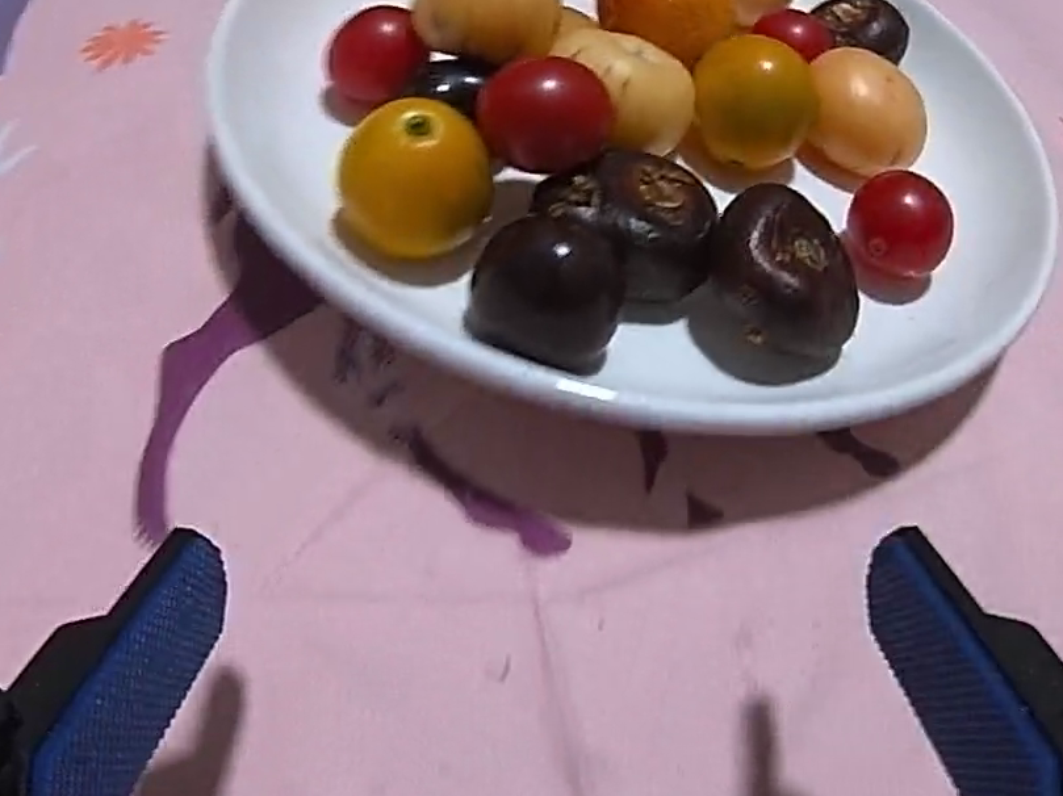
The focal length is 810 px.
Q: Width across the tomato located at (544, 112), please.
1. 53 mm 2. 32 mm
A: 2
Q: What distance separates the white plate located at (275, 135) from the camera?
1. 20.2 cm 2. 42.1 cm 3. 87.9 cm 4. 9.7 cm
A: 1
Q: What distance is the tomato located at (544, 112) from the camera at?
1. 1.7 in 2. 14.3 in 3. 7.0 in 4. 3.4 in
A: 3
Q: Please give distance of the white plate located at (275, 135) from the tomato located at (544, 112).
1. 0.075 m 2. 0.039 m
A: 1
